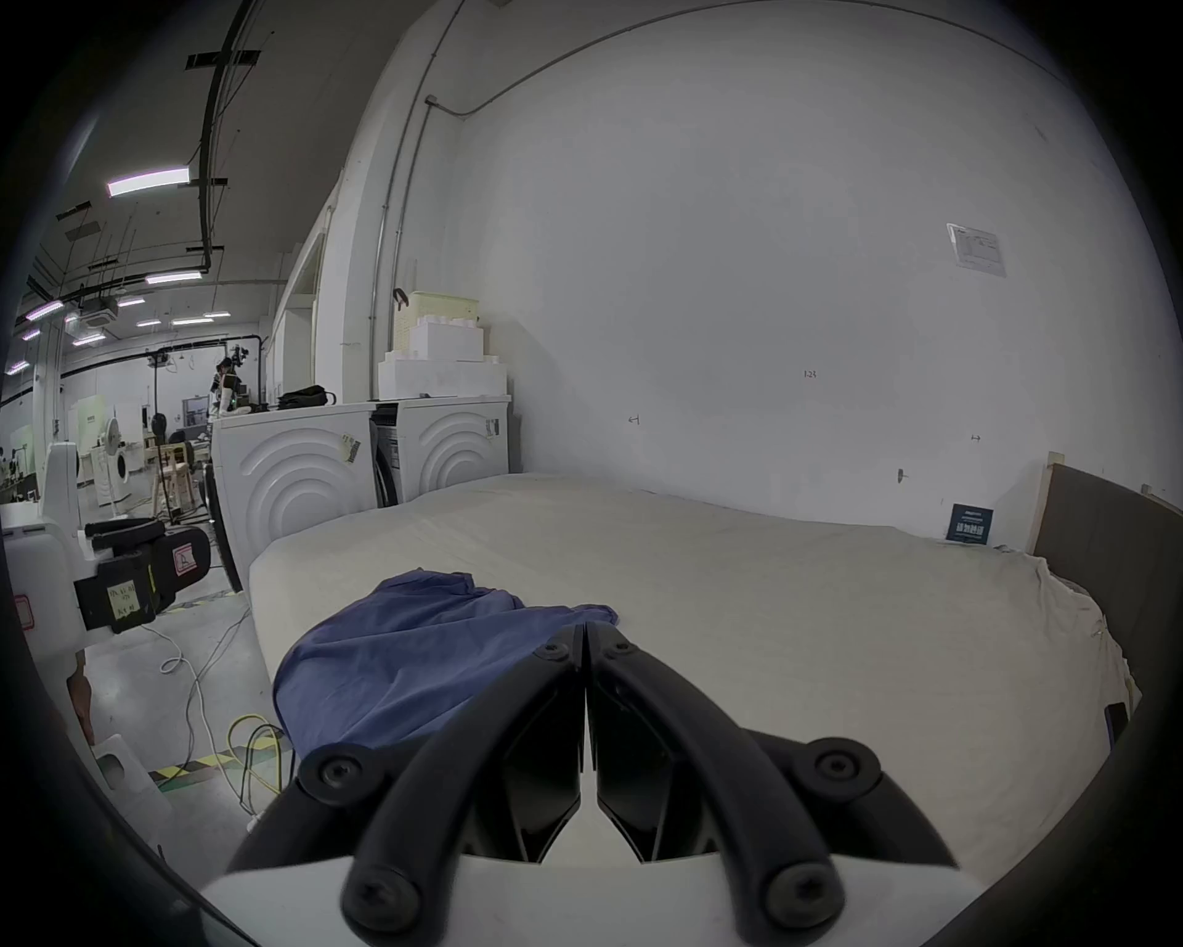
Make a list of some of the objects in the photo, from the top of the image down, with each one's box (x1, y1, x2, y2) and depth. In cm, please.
white foam box: [409, 319, 484, 362]; 122.3 cm
white foam box: [378, 353, 507, 400]; 113.4 cm
black bag: [277, 385, 337, 410]; 105.2 cm
white washing machine: [374, 395, 511, 503]; 123.8 cm
blue cloth: [273, 570, 617, 757]; 36.5 cm

